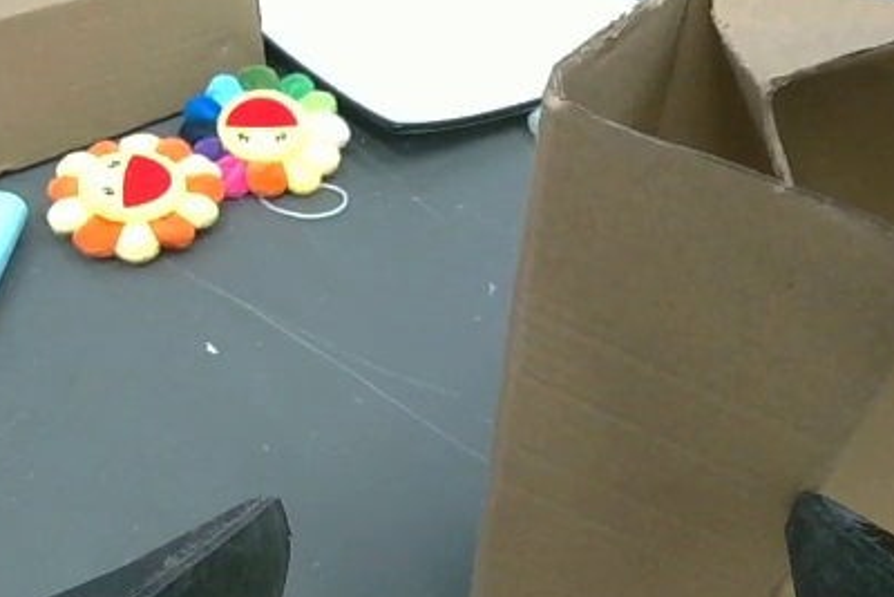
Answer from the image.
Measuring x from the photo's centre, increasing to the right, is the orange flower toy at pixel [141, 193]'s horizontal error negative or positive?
negative
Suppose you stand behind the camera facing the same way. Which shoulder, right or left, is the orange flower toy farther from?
right
